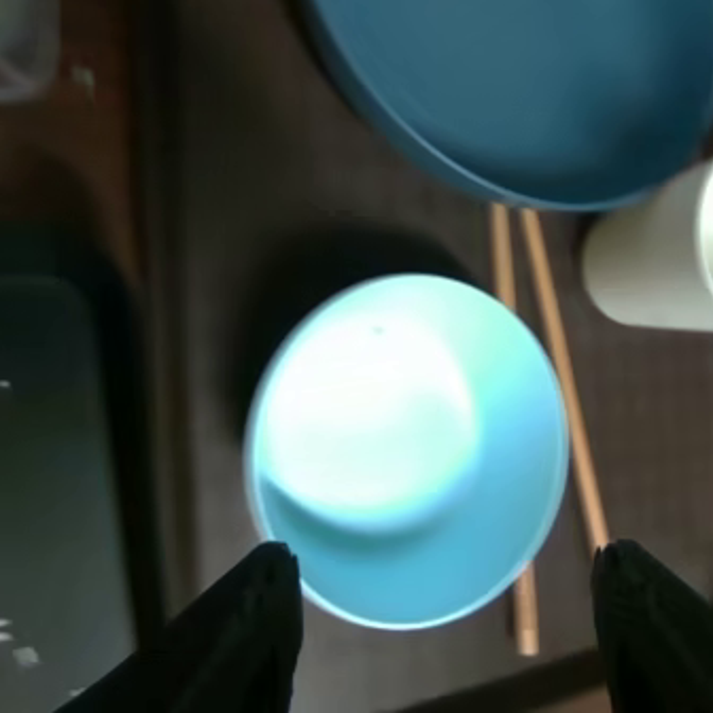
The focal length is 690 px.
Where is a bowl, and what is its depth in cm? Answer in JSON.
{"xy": [406, 455], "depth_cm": 28.2}
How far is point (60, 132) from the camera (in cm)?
23.1
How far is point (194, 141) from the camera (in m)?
0.251
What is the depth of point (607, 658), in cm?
8.9
